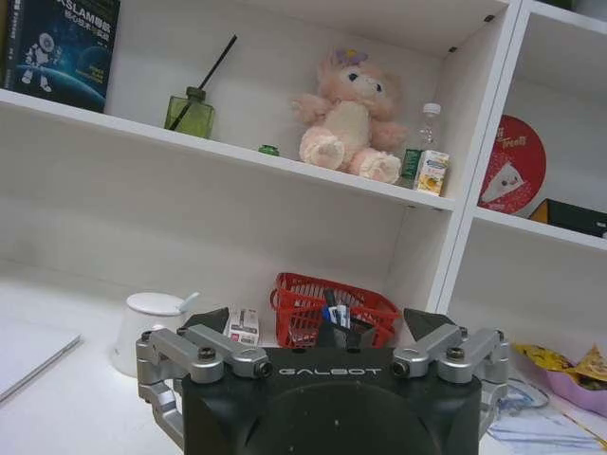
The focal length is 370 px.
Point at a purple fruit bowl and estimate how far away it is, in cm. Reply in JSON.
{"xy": [591, 400], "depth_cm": 72.5}
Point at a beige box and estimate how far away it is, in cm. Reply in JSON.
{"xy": [434, 161], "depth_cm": 63.4}
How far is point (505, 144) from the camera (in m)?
0.757
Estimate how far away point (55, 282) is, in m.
0.733
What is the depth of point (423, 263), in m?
0.672
